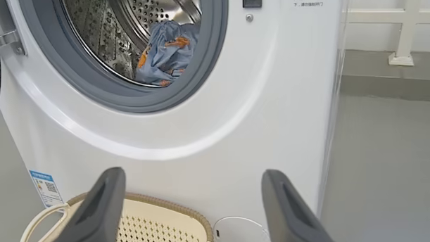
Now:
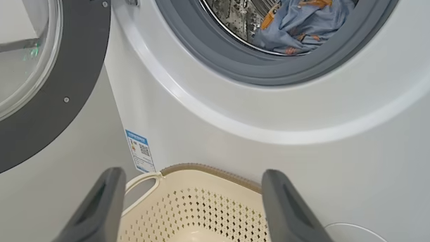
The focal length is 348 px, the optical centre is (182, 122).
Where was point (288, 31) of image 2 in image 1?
[159, 67]
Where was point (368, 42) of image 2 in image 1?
[211, 70]
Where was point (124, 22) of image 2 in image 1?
[15, 70]
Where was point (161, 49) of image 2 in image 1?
[52, 91]
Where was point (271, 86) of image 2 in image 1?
[150, 113]
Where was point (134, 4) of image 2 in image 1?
[22, 54]
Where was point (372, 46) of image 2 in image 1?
[214, 73]
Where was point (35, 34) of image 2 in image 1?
out of view
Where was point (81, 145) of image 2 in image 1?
out of view
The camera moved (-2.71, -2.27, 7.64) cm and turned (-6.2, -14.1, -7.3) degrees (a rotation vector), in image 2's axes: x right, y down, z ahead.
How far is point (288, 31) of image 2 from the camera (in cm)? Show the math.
Same point in image 1: (159, 67)
Lens distortion: small
Without the rotation = (159, 67) rotated by (6.2, 14.1, 7.3) degrees = (256, 29)
Shift in x = 256 - 288 = -32 px
Pixels from centre = 256 - 182 = 74 px
Depth = (focal length × move right - pixels from centre × move ahead) / shift = (348 × (-2.71) - 74 × 7.64) / (-32) = (-943.08 - 565.36) / (-32) = -1508.44 / (-32) = 47.1 cm
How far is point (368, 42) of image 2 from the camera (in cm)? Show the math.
Same point in image 1: (211, 70)
Lens distortion: small
Without the rotation = (211, 70) rotated by (6.2, 14.1, 7.3) degrees = (312, 37)
Shift in x = 312 - 368 = -56 px
Pixels from centre = 312 - 182 = 130 px
Depth = (focal length × move right - pixels from centre × move ahead) / shift = (348 × (-2.71) - 130 × 7.64) / (-56) = (-943.08 - 993.2) / (-56) = -1936.28 / (-56) = 34.6 cm
